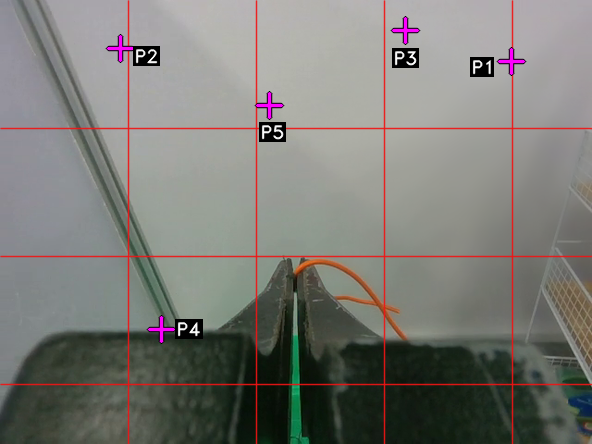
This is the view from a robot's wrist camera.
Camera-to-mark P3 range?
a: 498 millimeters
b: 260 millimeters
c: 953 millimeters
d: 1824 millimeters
a: 498 millimeters

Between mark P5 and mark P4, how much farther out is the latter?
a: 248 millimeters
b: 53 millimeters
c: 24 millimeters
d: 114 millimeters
a: 248 millimeters

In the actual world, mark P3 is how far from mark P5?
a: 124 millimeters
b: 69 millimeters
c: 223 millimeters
c: 223 millimeters

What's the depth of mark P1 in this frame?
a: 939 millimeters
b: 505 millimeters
b: 505 millimeters

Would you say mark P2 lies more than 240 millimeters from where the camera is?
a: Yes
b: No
a: Yes

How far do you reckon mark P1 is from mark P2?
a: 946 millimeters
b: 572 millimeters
b: 572 millimeters

